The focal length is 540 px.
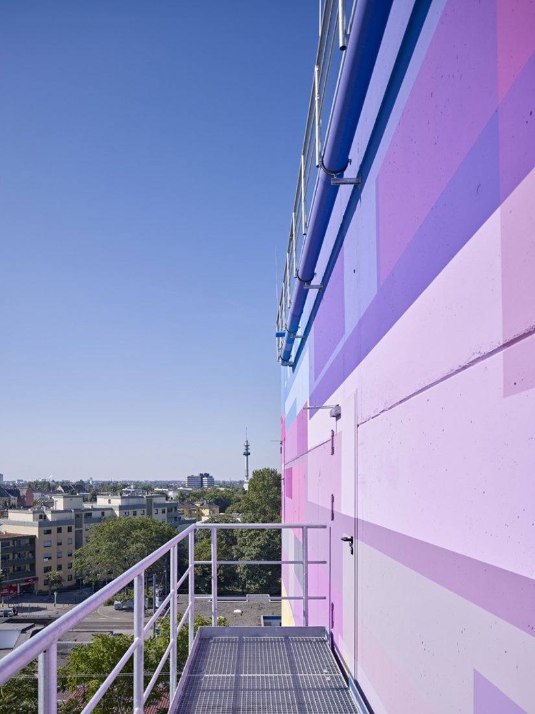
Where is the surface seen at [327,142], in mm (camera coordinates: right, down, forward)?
(358, -1275, 3193)

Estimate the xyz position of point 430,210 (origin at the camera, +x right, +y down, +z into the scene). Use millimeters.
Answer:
(553, -499, 1831)

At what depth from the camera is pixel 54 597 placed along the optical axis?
44938 millimetres

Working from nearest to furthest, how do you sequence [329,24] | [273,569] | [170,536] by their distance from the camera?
[329,24]
[273,569]
[170,536]

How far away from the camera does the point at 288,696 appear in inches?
119

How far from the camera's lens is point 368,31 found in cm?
247

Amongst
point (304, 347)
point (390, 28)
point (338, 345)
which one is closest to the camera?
point (390, 28)

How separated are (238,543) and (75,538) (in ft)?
88.2

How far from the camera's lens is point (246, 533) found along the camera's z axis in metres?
34.9

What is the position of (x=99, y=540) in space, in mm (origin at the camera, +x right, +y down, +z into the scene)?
(-13828, 15137, 44344)

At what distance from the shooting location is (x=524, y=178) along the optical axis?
1155mm

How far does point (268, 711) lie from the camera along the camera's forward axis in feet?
9.23

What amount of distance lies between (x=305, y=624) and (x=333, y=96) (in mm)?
3921

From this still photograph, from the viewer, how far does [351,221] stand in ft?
10.7

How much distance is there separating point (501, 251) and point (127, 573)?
1.63 metres

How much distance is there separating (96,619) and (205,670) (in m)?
37.8

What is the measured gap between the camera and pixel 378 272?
2.58 metres

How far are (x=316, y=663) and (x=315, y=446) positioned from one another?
2.14 metres

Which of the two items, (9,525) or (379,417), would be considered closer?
(379,417)

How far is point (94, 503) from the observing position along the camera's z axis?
68.0 metres

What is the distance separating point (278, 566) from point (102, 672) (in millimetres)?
15954

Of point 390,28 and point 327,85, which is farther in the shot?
point 327,85

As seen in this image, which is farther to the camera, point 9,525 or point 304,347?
point 9,525
